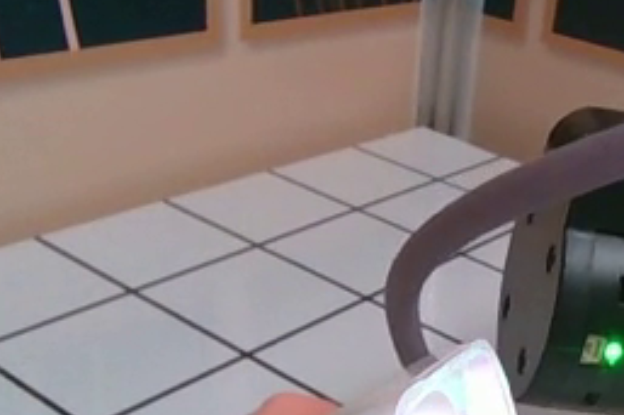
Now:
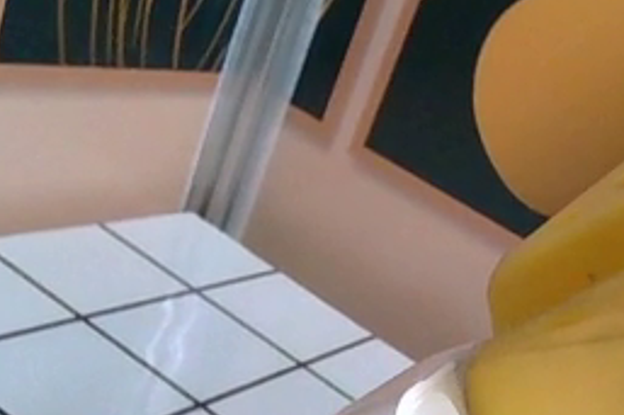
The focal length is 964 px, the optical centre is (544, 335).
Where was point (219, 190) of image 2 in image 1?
[441, 102]
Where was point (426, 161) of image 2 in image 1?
[608, 29]
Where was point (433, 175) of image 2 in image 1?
[616, 41]
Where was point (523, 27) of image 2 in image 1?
out of view
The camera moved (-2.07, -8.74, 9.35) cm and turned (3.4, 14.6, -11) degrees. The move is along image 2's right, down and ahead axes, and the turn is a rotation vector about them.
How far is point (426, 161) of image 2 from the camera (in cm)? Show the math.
Same point in image 1: (608, 29)
Lens distortion: small
With the camera's turn undone = (608, 29) rotated by (-3.4, -14.6, 11) degrees = (415, 83)
Shift in y = 83 - 161 = -78 px
Pixels from centre = 83 - 335 = -252 px
Depth = (focal length * move down - pixels from centre * move ahead) / shift = (964 * (-8.74) - (-252) * 9.35) / (-78) = (-8425.36 - (-2356.2)) / (-78) = -6069.16 / (-78) = 77.8 cm
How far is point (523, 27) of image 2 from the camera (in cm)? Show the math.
Same point in image 1: out of view, so can't triangulate
Depth by eye: about 71.3 cm
